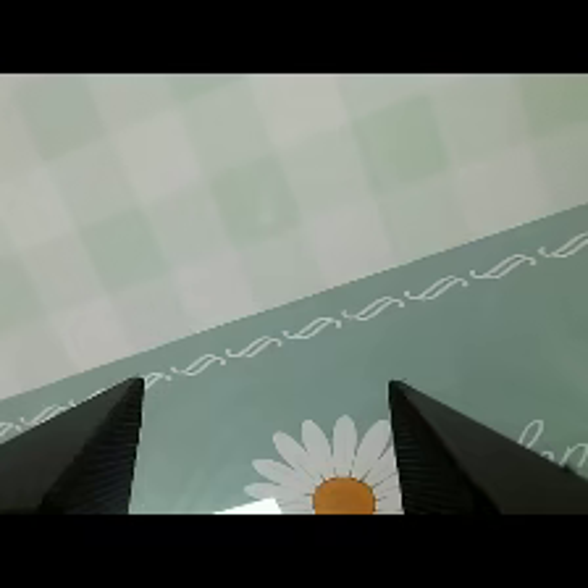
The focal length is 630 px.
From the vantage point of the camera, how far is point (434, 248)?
331mm

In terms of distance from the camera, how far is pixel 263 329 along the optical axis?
1.168 feet

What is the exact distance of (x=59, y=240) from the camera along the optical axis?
353mm

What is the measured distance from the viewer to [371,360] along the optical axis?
0.355m

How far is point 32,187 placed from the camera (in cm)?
34.5

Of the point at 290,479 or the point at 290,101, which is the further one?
the point at 290,479

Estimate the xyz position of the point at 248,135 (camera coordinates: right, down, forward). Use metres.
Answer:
(-0.013, -0.086, 0.322)

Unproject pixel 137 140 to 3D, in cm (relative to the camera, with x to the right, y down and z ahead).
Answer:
(-7.1, -8.6, 33.0)

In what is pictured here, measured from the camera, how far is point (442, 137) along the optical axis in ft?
1.025

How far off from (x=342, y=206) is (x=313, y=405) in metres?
0.117

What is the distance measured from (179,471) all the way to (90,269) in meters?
0.136

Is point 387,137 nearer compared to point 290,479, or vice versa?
point 387,137

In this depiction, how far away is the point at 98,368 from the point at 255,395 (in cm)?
9.6

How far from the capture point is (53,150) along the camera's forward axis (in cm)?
33.7

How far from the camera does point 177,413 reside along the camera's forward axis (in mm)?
379

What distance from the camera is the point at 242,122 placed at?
0.321 metres

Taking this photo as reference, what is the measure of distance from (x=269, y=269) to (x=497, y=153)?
0.130 m

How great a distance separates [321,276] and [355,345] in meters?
0.044

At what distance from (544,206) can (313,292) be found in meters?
0.126

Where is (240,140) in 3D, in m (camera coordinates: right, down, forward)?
(-0.017, -0.084, 0.324)
